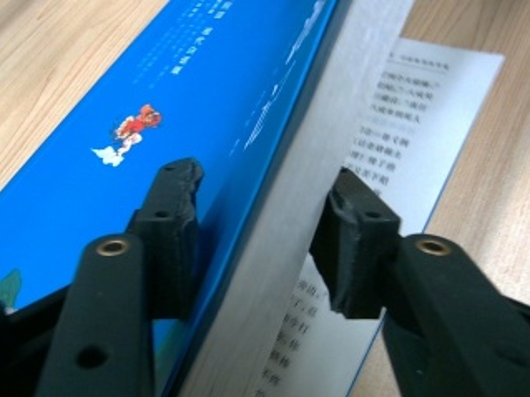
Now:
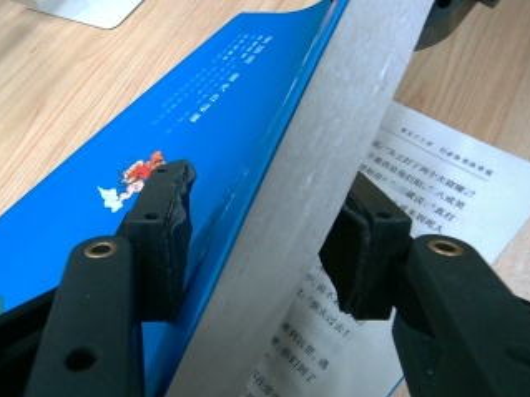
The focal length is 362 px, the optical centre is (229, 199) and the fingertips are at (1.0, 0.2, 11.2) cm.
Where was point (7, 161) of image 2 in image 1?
[18, 129]
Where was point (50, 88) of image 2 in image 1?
[60, 55]
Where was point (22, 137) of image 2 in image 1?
[33, 104]
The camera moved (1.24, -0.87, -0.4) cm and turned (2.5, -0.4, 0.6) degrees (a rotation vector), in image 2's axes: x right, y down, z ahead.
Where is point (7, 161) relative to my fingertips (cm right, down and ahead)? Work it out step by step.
Match in image 1: (18, 129)
Lens distortion: small
With the camera's turn undone = (18, 129) rotated by (-2.5, 0.4, -0.6) degrees = (22, 148)
Disparity in x = 22 - 7 = 15 px
Pixels from centre = 22 - 229 = -207 px
Depth = (focal length × move right - pixels from centre × move ahead) / disparity = (362 × 1.24 - (-207) × (-0.4)) / 15 = (448.88 - 82.8) / 15 = 366.08 / 15 = 24.4 cm
Right of the camera = (x - centre x) × depth / focal length = (7 - 229) × 24.4 / 362 = -15.0 cm
Down from the camera = (y - centre y) × depth / focal length = (161 - 199) × 24.4 / 362 = -2.6 cm
Offset = (right, down, depth) - fingertips = (-15.0, -2.6, 24.4) - (1.0, 0.2, 11.2) = (-16.0, -2.8, 13.2) cm
Between the fingers? no
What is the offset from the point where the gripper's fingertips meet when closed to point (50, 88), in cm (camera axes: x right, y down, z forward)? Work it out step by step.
Match in image 1: (60, 55)
Lens distortion: small
With the camera's turn undone = (60, 55) rotated by (-2.5, 0.4, -0.6) degrees = (64, 75)
Disparity in x = 64 - 50 = 14 px
Pixels from centre = 64 - 229 = -165 px
Depth = (focal length × move right - pixels from centre × move ahead) / disparity = (362 × 1.24 - (-165) × (-0.4)) / 14 = (448.88 - 66) / 14 = 382.88 / 14 = 27.3 cm
Right of the camera ≈ -13.7 cm
Down from the camera ≈ -8.5 cm
Offset = (right, down, depth) - fingertips = (-13.7, -8.5, 27.3) - (1.0, 0.2, 11.2) = (-14.7, -8.7, 16.1) cm
Between the fingers? no
